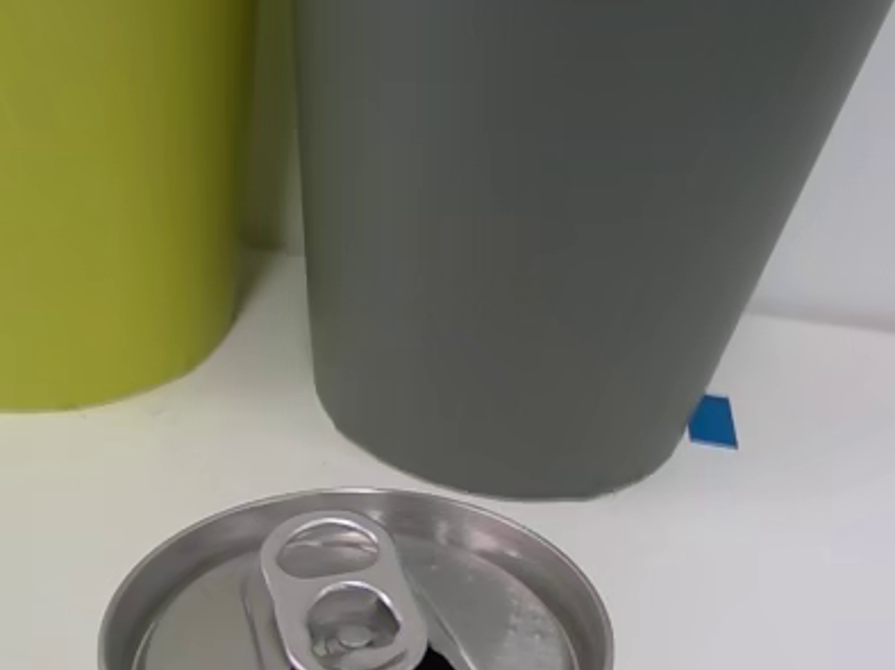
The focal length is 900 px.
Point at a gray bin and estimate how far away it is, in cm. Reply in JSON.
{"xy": [575, 82], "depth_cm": 22.5}
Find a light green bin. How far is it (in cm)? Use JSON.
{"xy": [42, 37], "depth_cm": 26.2}
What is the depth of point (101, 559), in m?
0.284
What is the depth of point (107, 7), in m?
0.264
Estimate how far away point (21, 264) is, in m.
0.308
